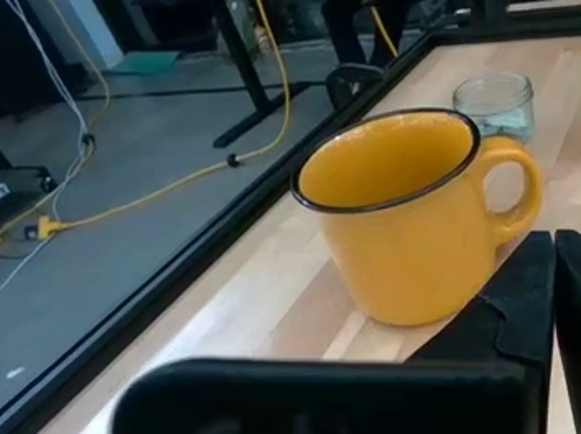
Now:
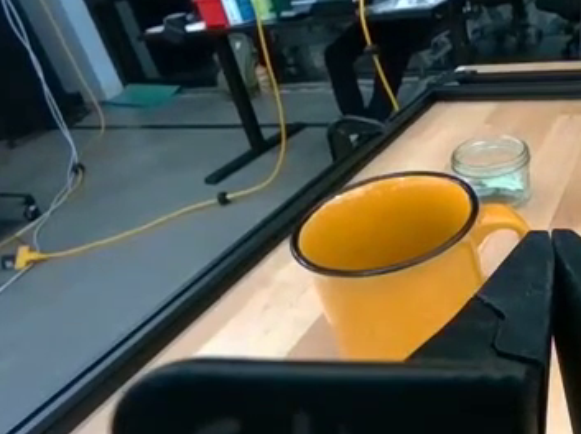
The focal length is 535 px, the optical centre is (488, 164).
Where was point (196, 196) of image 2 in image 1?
[207, 160]
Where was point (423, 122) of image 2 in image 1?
[423, 67]
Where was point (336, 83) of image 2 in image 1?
[336, 38]
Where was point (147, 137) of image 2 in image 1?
[152, 104]
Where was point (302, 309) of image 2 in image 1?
[311, 253]
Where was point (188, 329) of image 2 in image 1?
[202, 276]
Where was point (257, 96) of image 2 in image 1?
[258, 57]
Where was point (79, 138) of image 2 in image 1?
[86, 109]
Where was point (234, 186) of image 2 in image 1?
[243, 148]
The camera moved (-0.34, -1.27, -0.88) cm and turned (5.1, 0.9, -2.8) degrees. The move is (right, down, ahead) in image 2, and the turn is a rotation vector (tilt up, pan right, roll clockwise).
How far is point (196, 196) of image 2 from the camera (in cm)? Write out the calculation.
Match in image 1: (207, 160)
Lens distortion: small
With the camera's turn undone = (207, 160) rotated by (-5.1, -0.9, 2.8) degrees = (195, 194)
Parallax in y = 194 − 196 = -2 px, too small to triangulate
Estimated depth ≈ 278.0 cm
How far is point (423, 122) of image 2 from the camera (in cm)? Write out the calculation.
Match in image 1: (423, 67)
Lens distortion: small
With the camera's turn undone = (423, 67) rotated by (-5.1, -0.9, 2.8) degrees = (419, 112)
Parallax in y = 112 − 122 = -10 px
Pixels from centre = 112 − 164 = -52 px
Depth = (focal length × move down − pixels from centre × move ahead) ÷ parallax = (535 × (-1.27) − (-52) × (-0.88)) ÷ (-10) = (-679.45 − 45.76) ÷ (-10) = -725.21 ÷ (-10) = 72.5 cm
